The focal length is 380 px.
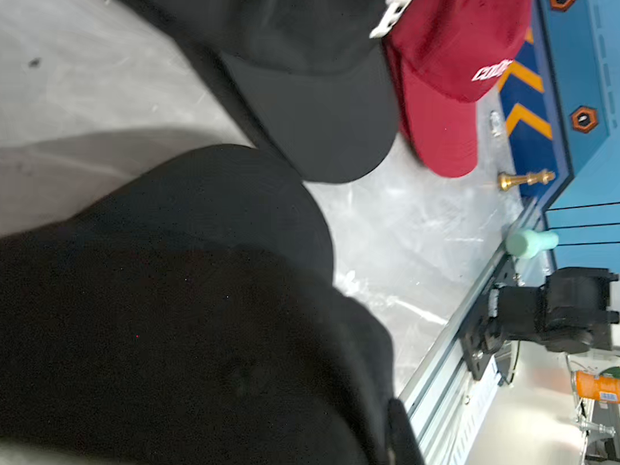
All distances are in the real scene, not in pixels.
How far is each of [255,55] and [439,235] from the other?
0.293 meters

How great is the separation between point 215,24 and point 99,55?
5.9 cm

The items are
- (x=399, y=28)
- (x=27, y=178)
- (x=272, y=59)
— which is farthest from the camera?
(x=399, y=28)

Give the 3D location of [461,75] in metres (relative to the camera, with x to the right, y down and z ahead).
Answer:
(0.144, -0.140, 0.338)

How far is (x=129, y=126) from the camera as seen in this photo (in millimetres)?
213

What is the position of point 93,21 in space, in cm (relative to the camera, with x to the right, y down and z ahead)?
(-10.4, -9.8, 20.4)

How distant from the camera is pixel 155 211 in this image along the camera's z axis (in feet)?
0.655

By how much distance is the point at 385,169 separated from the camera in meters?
0.362

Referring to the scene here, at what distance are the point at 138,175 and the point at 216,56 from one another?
0.247 ft

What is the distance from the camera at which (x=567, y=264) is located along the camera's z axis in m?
0.711

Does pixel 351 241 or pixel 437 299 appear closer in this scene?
pixel 351 241

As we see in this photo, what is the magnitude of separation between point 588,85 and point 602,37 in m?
0.073

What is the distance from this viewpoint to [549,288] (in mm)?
430

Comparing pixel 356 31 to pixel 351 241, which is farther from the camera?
pixel 351 241

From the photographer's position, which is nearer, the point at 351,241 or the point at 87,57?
the point at 87,57

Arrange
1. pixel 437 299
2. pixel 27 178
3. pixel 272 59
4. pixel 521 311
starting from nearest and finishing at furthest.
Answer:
pixel 27 178 < pixel 272 59 < pixel 437 299 < pixel 521 311

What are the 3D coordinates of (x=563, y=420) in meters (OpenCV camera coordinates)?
(0.506, 0.353, 0.721)

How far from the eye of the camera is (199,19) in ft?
0.630

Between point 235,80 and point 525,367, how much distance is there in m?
0.607

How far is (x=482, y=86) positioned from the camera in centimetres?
35.7

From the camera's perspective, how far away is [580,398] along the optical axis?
0.825 meters

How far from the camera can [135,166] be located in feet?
0.702

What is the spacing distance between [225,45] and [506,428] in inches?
22.48
